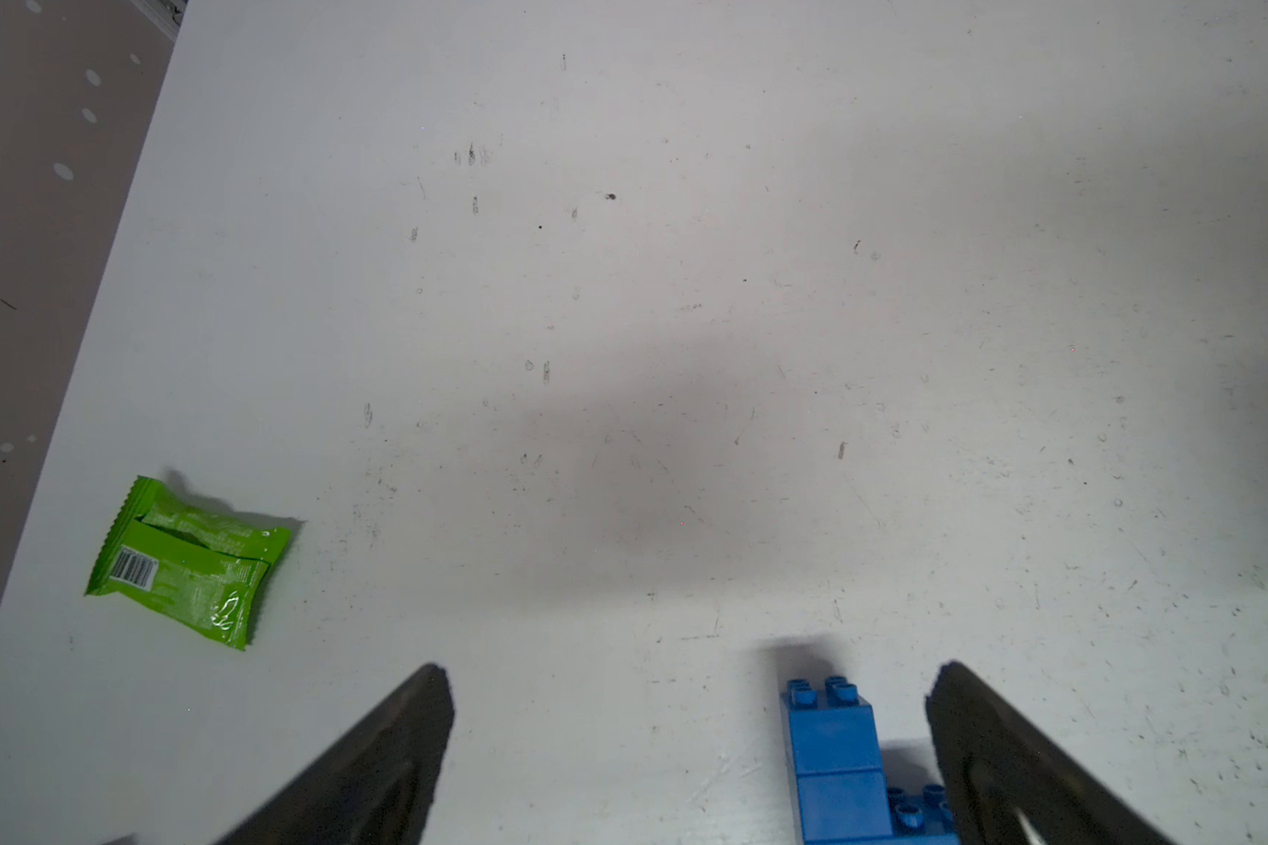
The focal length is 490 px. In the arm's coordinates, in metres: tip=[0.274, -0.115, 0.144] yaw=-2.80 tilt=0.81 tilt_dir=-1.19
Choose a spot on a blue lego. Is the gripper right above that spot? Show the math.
Blue lego: pixel (857, 816)
Spot straight below the gripper: (700, 635)
Gap right in the picture: about 0.056 m
Gap up in the picture: about -0.053 m
Picture right, in the arm's axes = (cos(yaw), sin(yaw)) = (cos(-2.80), sin(-2.80)) = (-0.942, -0.335)
Picture up, in the arm's axes = (-sin(yaw), cos(yaw)) = (0.335, -0.942)
Move = gap right * picture right + gap up * picture up = 0.056 * (-0.942, -0.335) + (-0.053) * (0.335, -0.942) = (-0.071, 0.031) m
New position = tip + move = (0.274, -0.115) + (-0.071, 0.031) = (0.203, -0.084) m
Length of the move = sqrt((-0.071)^2 + 0.031^2) = 0.077 m
Lined up (within 0.02 m)? 0.077 >= 0.02, so no
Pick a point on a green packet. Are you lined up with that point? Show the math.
Green packet: pixel (183, 559)
Spot straight below the gripper: (700, 635)
Gap right in the picture: about -0.244 m
Gap up in the picture: about 0.031 m
Picture right, in the arm's axes = (cos(yaw), sin(yaw)) = (cos(-2.80), sin(-2.80)) = (-0.942, -0.335)
Picture up, in the arm's axes = (-sin(yaw), cos(yaw)) = (0.335, -0.942)
Move = gap right * picture right + gap up * picture up = -0.244 * (-0.942, -0.335) + 0.031 * (0.335, -0.942) = (0.240, 0.053) m
New position = tip + move = (0.274, -0.115) + (0.240, 0.053) = (0.514, -0.062) m
Length of the move = sqrt(0.240^2 + 0.053^2) = 0.246 m
Lined up (within 0.02 m)? 0.246 >= 0.02, so no
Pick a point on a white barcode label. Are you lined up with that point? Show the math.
White barcode label: pixel (134, 568)
Spot straight below the gripper: (700, 635)
Gap right in the picture: about -0.268 m
Gap up in the picture: about 0.028 m
Picture right, in the arm's axes = (cos(yaw), sin(yaw)) = (cos(-2.80), sin(-2.80)) = (-0.942, -0.335)
Picture up, in the arm's axes = (-sin(yaw), cos(yaw)) = (0.335, -0.942)
Move = gap right * picture right + gap up * picture up = -0.268 * (-0.942, -0.335) + 0.028 * (0.335, -0.942) = (0.262, 0.063) m
New position = tip + move = (0.274, -0.115) + (0.262, 0.063) = (0.536, -0.052) m
Length of the move = sqrt(0.262^2 + 0.063^2) = 0.269 m
Lined up (within 0.02 m)? 0.269 >= 0.02, so no
